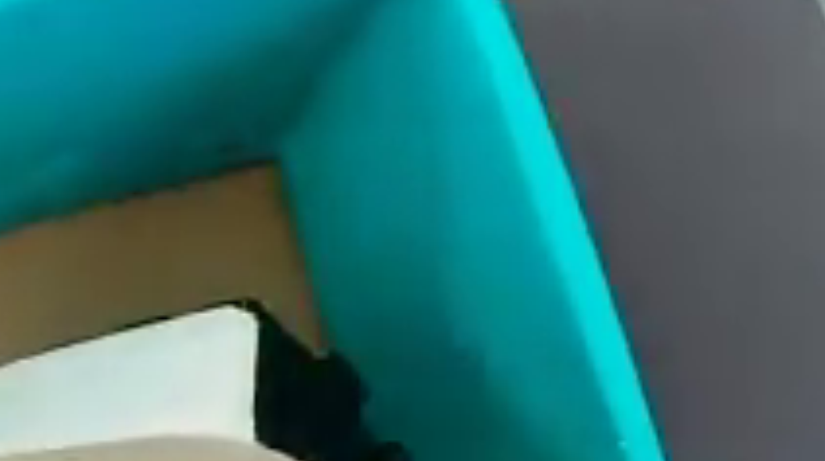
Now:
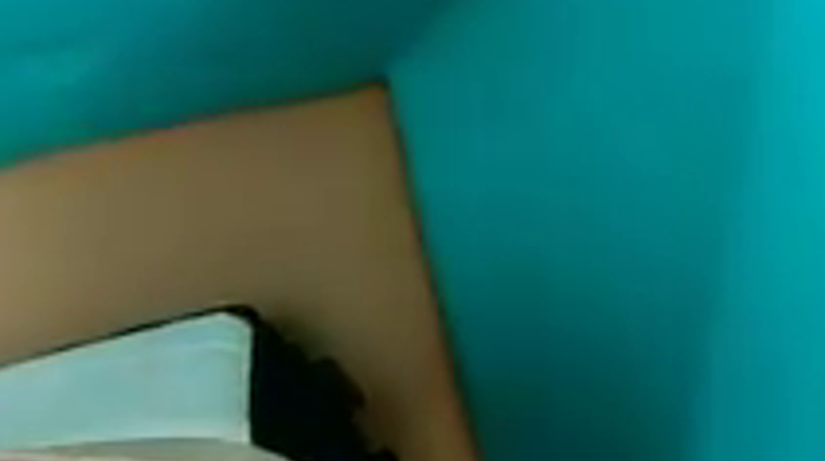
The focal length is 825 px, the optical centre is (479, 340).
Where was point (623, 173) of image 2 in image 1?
[398, 216]
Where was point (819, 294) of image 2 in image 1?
[485, 271]
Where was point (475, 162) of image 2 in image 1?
[330, 215]
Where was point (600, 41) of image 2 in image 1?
[379, 138]
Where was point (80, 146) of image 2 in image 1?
[68, 218]
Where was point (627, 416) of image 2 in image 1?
[424, 367]
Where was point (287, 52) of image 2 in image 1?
[204, 151]
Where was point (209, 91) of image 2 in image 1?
[155, 178]
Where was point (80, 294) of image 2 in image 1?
[73, 320]
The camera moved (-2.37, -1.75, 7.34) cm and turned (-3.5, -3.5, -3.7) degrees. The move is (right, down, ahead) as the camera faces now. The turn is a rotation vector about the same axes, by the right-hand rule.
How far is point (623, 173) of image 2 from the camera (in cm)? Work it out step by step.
Same point in image 1: (398, 216)
Lens distortion: small
Corrected for the turn = (398, 216) rotated by (3.5, 3.5, 3.7) degrees = (458, 161)
Parallax in x = 458 − 623 = -165 px
Pixels from centre = 458 − 479 = -21 px
Depth = (focal length × move right − pixels from centre × move ahead) / parallax = (825 × (-2.37) − (-21) × 7.34) / (-165) = (-1955.25 − (-154.14)) / (-165) = -1801.11 / (-165) = 10.9 cm
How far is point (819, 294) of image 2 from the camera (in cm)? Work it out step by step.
Same point in image 1: (485, 271)
Lens distortion: too large to triangulate
Depth ≈ 8.1 cm
